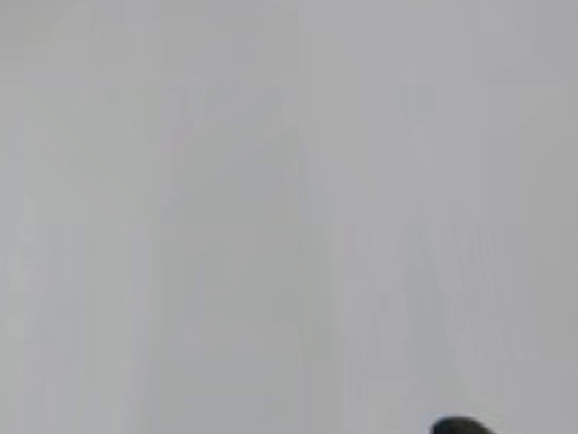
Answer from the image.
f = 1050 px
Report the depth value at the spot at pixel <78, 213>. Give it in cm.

approx. 35 cm

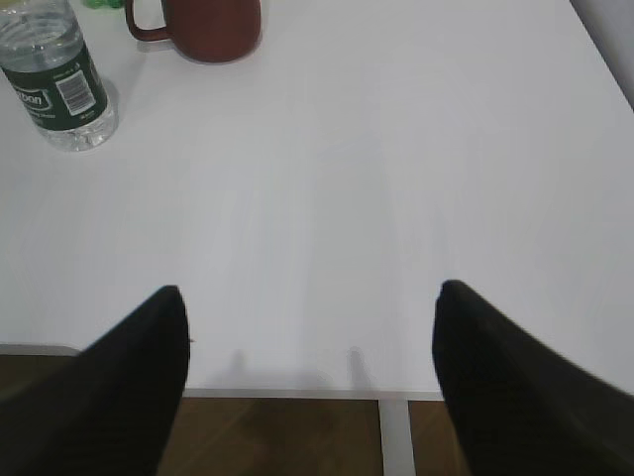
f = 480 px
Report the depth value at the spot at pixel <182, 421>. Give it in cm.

approx. 26 cm

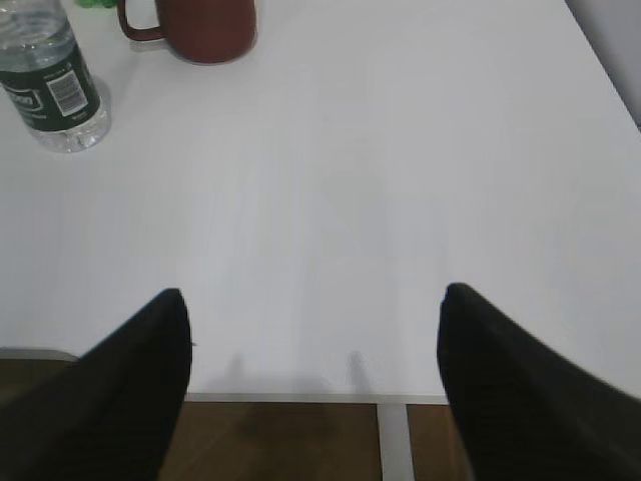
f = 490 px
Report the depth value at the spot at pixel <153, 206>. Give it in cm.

approx. 34 cm

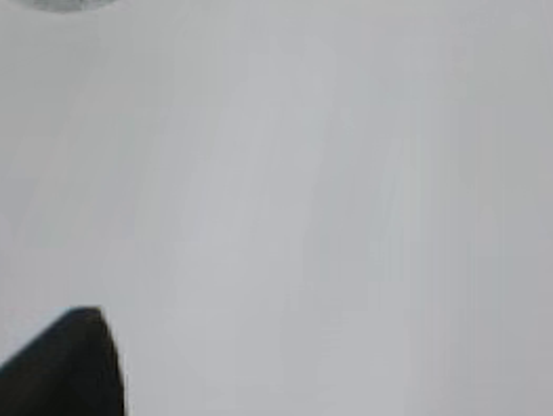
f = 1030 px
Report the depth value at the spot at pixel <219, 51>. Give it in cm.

approx. 37 cm

